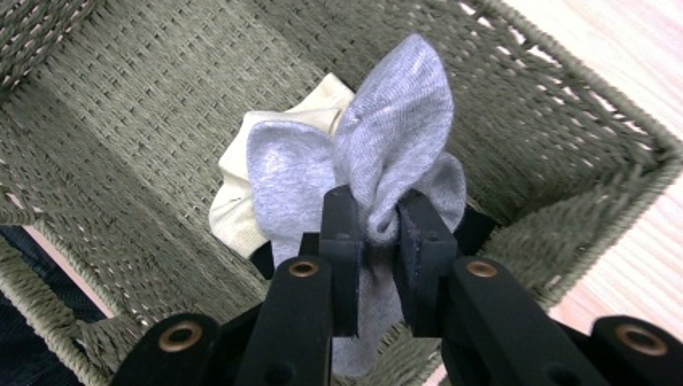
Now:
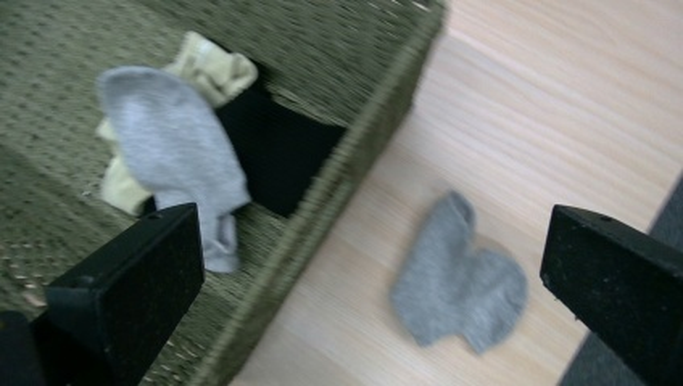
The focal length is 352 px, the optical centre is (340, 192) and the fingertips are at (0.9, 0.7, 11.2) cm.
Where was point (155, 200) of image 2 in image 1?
[272, 248]
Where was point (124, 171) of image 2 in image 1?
[245, 211]
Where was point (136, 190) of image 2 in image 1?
[254, 235]
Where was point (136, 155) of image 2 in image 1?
[268, 205]
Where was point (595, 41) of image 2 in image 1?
out of view
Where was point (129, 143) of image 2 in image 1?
[263, 192]
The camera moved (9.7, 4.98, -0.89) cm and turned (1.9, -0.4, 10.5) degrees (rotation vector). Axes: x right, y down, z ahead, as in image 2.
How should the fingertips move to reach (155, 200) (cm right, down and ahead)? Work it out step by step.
In image 1: (272, 248)
Lens distortion: small
Corrected for the turn = (272, 248) rotated by (-1.9, 0.4, -10.5) degrees = (287, 271)
Parallax in x = 287 - 155 = 132 px
Pixels from centre = 287 - 340 = -53 px
Depth = (focal length * move right - pixels from centre * move ahead) / parallax = (352 * 9.7 - (-53) * (-0.89)) / 132 = (3414.4 - 47.17) / 132 = 3367.23 / 132 = 25.5 cm
Right of the camera ~ -13.6 cm
Down from the camera ~ 0.6 cm
Offset = (right, down, depth) - fingertips = (-13.6, 0.6, 25.5) - (0.9, 0.7, 11.2) = (-14.5, -0.1, 14.3) cm
Is that point where the fingertips would close? no
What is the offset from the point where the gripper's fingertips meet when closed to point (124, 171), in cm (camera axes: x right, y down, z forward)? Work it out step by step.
In image 1: (245, 211)
Lens distortion: small
Corrected for the turn = (245, 211) rotated by (-1.9, 0.4, -10.5) degrees = (253, 239)
Parallax in x = 253 - 124 = 129 px
Pixels from centre = 253 - 340 = -87 px
Depth = (focal length * move right - pixels from centre * move ahead) / parallax = (352 * 9.7 - (-87) * (-0.89)) / 129 = (3414.4 - 77.43) / 129 = 3336.97 / 129 = 25.9 cm
Right of the camera ~ -16.1 cm
Down from the camera ~ -1.6 cm
Offset = (right, down, depth) - fingertips = (-16.1, -1.6, 25.9) - (0.9, 0.7, 11.2) = (-17.0, -2.3, 14.7) cm
Is that point where the fingertips would close? no
